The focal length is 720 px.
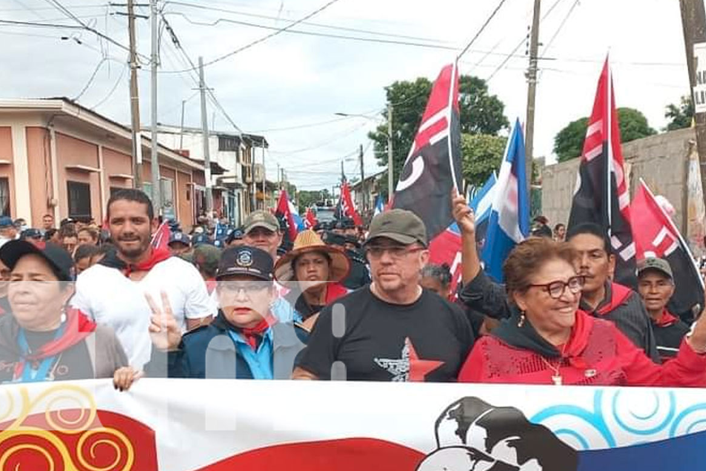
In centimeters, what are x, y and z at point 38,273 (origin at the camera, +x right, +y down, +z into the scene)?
(-122, 15, 277)

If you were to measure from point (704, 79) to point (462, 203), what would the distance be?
8.65 feet

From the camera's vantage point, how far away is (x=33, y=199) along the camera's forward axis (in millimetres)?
17612

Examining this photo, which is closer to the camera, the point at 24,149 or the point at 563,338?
the point at 563,338

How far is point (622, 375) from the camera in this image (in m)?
2.47

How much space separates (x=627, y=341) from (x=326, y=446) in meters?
1.17

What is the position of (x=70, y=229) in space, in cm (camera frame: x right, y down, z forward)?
(-361, -8, 914)

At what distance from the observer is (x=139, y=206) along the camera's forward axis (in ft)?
12.0

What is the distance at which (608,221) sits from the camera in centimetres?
441

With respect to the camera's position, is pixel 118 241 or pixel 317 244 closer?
pixel 118 241

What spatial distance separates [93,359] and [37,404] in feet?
0.74

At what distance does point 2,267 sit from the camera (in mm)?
3063

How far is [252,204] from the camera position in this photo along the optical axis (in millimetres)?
66275

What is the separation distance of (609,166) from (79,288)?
319 cm

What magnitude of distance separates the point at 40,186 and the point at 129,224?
15.6m

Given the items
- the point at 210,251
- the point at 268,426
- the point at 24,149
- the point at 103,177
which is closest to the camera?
the point at 268,426

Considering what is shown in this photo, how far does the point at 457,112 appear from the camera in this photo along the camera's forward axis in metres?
5.02

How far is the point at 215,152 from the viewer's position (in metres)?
60.8

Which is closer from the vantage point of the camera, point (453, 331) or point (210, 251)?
point (453, 331)

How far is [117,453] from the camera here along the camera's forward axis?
227 centimetres

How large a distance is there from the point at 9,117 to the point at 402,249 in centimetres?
1725

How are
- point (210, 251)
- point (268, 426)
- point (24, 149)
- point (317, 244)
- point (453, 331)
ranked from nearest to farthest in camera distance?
point (268, 426) → point (453, 331) → point (317, 244) → point (210, 251) → point (24, 149)

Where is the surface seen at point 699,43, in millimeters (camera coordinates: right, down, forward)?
(2531, -1400, 5304)
